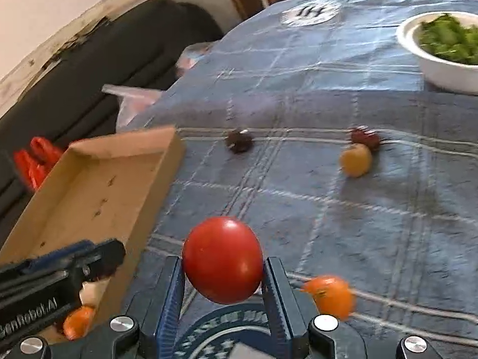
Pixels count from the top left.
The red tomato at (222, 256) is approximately 1.2 inches in width.
